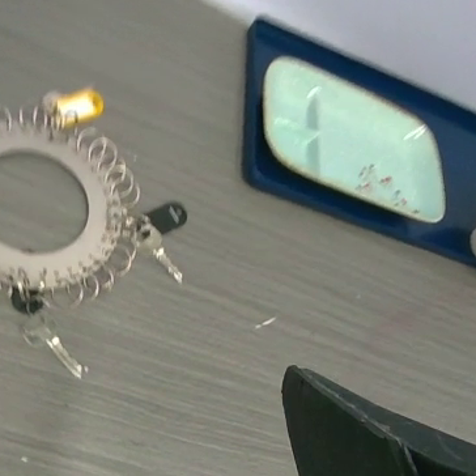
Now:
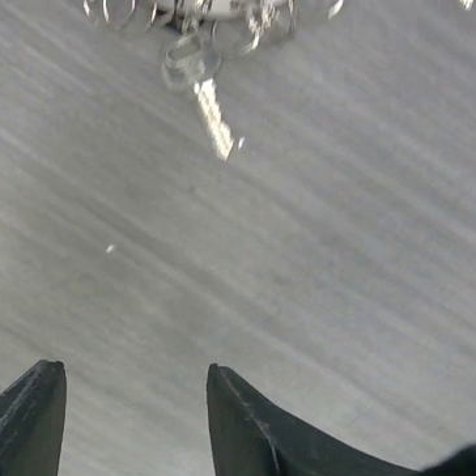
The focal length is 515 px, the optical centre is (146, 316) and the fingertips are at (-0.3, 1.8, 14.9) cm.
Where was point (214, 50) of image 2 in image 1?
[52, 319]
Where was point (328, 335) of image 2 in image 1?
[177, 467]
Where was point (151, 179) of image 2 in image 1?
[38, 407]
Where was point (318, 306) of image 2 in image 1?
[164, 452]
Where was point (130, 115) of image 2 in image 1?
[13, 371]
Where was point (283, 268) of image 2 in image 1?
[136, 435]
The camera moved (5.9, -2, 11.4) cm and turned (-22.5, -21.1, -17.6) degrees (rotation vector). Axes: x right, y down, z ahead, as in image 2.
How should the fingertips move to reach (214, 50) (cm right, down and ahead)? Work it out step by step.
Match in image 1: (52, 319)
Lens distortion: small
Without the rotation = (52, 319) rotated by (22.5, 21.1, 17.6) degrees = (281, 106)
Parallax in x = 281 - 214 = 67 px
Pixels from centre = 281 - 146 = 135 px
Depth = (focal length * move right - pixels from centre * move ahead) / parallax = (515 * 5.9 - 135 * 11.4) / 67 = (3038.5 - 1539) / 67 = 1499.5 / 67 = 22.4 cm
Right of the camera = (x - centre x) * depth / focal length = (214 - 146) * 22.4 / 515 = 3.0 cm
Down from the camera = (y - centre y) * depth / focal length = (50 - 316) * 22.4 / 515 = -11.6 cm
Offset = (right, down, depth) - fingertips = (3.0, -11.6, 22.4) - (-0.3, 1.8, 14.9) = (3.3, -13.4, 7.5) cm
If I closed now, would that point be between the fingertips? no
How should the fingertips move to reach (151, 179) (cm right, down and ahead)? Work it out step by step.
Match in image 1: (38, 407)
Lens distortion: small
Without the rotation = (38, 407) rotated by (22.5, 21.1, 17.6) degrees = (239, 195)
Parallax in x = 239 - 151 = 88 px
Pixels from centre = 239 - 146 = 93 px
Depth = (focal length * move right - pixels from centre * move ahead) / parallax = (515 * 5.9 - 93 * 11.4) / 88 = (3038.5 - 1060.2) / 88 = 1978.3 / 88 = 22.5 cm
Right of the camera = (x - centre x) * depth / focal length = (151 - 146) * 22.5 / 515 = 0.2 cm
Down from the camera = (y - centre y) * depth / focal length = (179 - 316) * 22.5 / 515 = -6.0 cm
Offset = (right, down, depth) - fingertips = (0.2, -6.0, 22.5) - (-0.3, 1.8, 14.9) = (0.5, -7.8, 7.6) cm
If I closed now, would that point be between the fingertips? no
